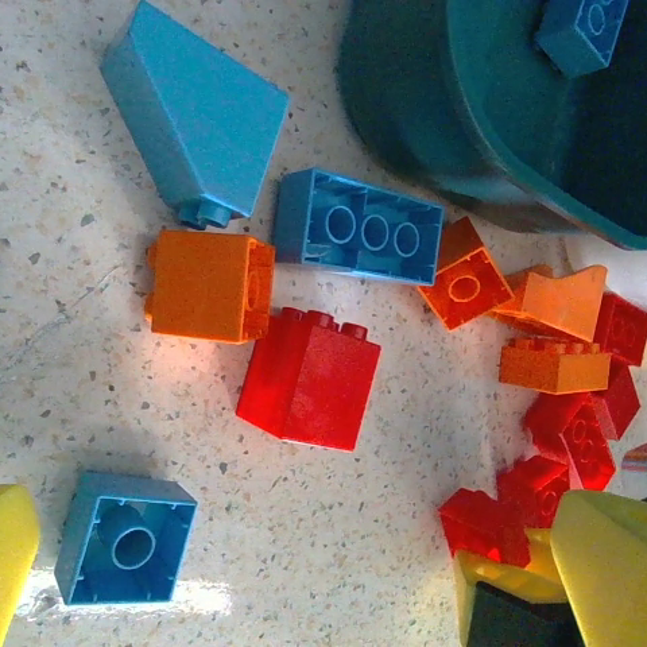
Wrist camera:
1. Suppose the light blue lego at pixel 202,117 gets flicked horizontally so it crosses the whole picture before leaving. Does it go left or right?
right
2. Should I advise someone starting from the light blue lego at pixel 202,117 to search to the right in the image for the red block at pixel 310,371?
yes
